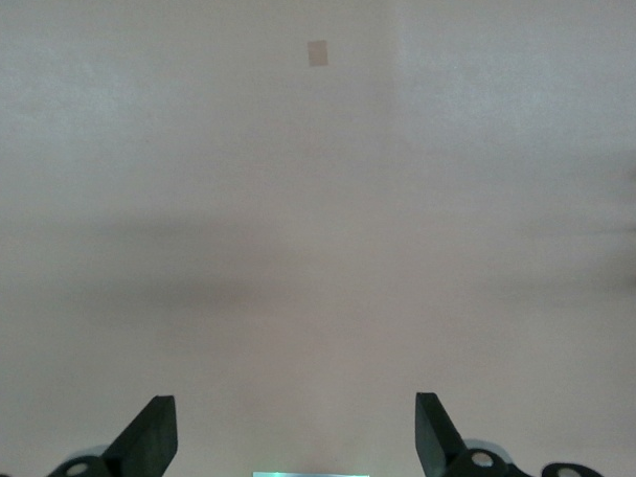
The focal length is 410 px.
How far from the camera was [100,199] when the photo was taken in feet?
1.855

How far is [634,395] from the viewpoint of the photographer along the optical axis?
60.7 centimetres

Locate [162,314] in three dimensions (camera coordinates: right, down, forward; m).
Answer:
(-0.230, 0.113, 0.599)

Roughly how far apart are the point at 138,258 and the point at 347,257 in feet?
0.982

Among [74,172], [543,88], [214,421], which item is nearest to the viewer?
[543,88]

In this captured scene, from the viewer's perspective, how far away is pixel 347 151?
1.781 feet

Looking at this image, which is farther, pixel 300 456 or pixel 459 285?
pixel 300 456

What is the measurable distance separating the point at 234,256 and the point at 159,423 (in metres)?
0.449

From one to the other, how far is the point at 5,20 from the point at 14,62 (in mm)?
48

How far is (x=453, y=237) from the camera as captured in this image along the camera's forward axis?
56.3 centimetres

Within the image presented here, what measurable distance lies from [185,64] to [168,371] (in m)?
0.443

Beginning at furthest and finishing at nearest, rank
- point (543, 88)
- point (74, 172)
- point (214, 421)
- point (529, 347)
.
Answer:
point (214, 421)
point (529, 347)
point (74, 172)
point (543, 88)

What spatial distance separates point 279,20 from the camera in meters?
0.512

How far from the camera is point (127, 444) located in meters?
0.115

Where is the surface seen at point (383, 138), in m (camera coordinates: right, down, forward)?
(0.086, -0.132, 0.538)

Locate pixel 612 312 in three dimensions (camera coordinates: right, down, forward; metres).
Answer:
(0.431, 0.108, 0.580)

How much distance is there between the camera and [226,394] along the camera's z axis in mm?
625

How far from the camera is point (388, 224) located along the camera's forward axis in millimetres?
562

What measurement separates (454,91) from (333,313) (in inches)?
13.52

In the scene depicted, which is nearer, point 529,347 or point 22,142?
point 22,142

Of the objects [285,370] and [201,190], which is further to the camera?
[285,370]

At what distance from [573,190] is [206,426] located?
64.6 cm

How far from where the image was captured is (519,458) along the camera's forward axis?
635mm
